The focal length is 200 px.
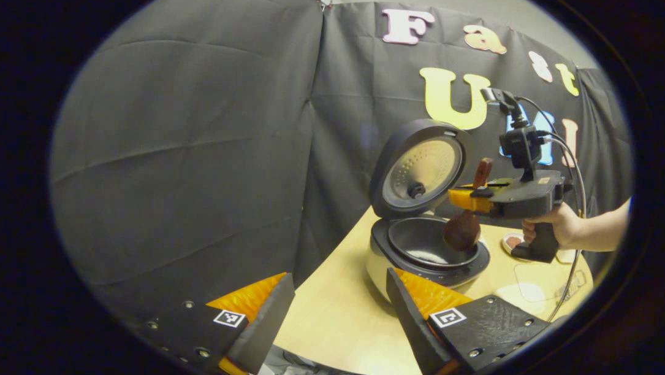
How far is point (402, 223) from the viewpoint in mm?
462

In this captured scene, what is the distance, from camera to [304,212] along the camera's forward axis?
104.7 centimetres

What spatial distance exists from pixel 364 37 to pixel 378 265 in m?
1.162

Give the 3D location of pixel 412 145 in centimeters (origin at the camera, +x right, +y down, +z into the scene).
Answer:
(14.8, -8.9, 33.5)

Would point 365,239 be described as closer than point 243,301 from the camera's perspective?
No

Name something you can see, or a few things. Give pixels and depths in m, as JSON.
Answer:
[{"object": "table", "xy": [334, 315], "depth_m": 0.348}, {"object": "rice cooker", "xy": [426, 248], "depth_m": 0.484}]

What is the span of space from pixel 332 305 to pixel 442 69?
1.127 metres

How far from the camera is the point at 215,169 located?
598 mm

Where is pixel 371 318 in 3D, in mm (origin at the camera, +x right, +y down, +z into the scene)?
(81, 333, 338)

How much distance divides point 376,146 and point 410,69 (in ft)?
1.600

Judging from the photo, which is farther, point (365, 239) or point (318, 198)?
point (318, 198)

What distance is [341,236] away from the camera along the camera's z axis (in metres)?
1.059

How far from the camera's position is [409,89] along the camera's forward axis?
762mm

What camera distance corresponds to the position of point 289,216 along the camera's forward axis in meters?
0.922

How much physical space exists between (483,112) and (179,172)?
126.0cm

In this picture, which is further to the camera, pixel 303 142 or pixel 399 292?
pixel 303 142

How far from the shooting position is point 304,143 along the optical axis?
0.915 meters

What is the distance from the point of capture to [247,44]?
1.705ft
